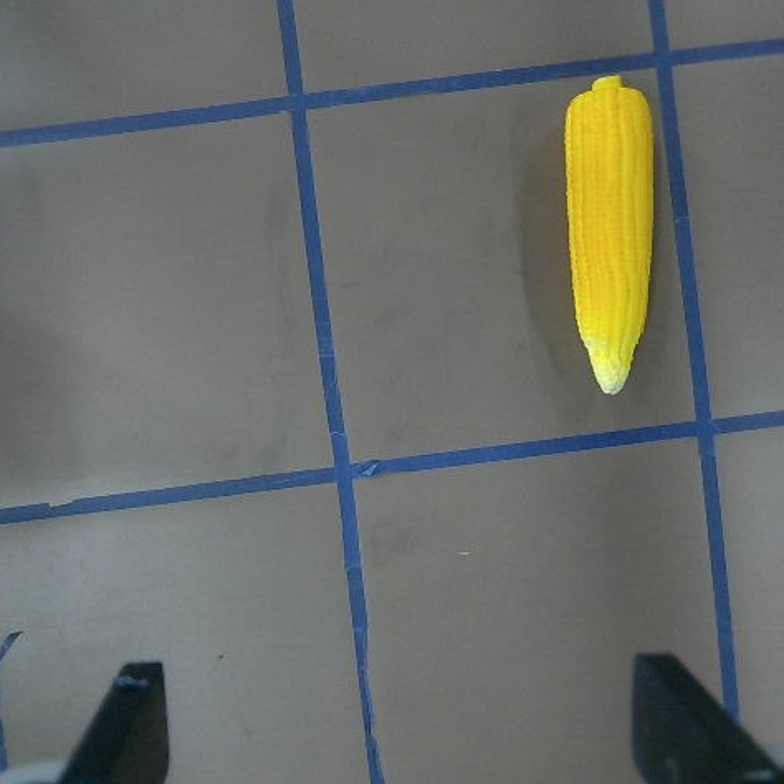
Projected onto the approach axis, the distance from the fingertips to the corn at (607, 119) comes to 30.7 cm.
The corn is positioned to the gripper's right.
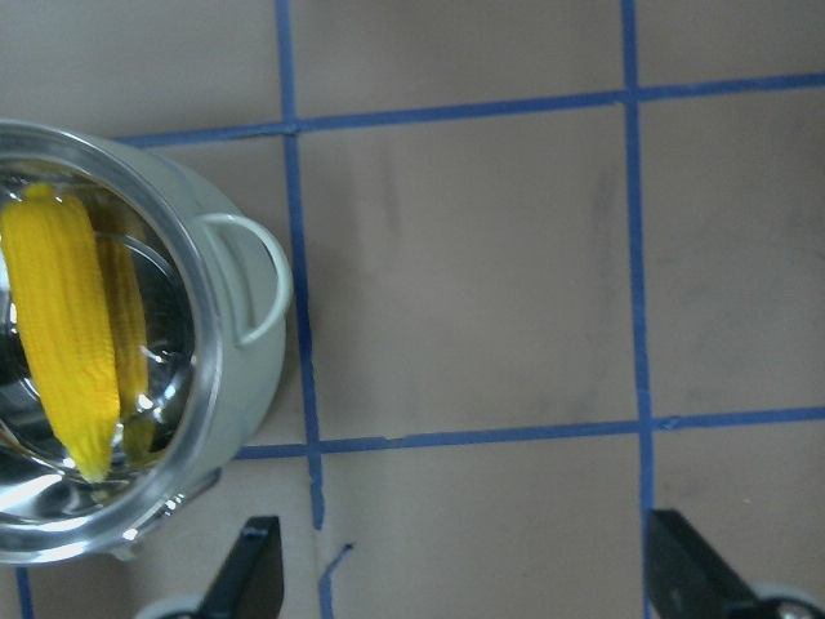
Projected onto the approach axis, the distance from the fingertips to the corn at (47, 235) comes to 19.8 cm.
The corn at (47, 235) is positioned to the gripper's left.
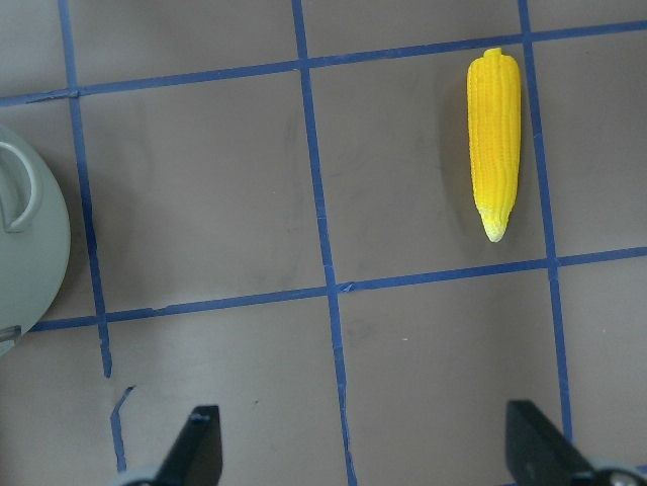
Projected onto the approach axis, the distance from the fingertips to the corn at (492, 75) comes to 30.9 cm.
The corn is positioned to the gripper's right.
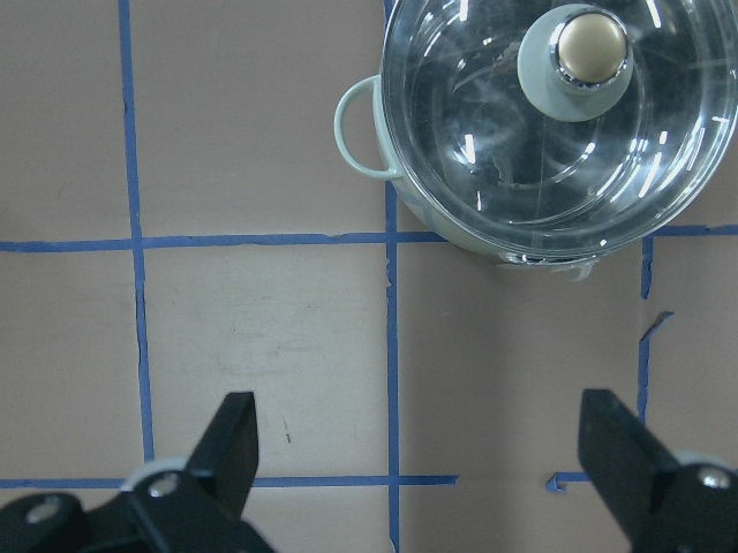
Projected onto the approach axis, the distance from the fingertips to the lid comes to 29.5 cm.
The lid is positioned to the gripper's right.
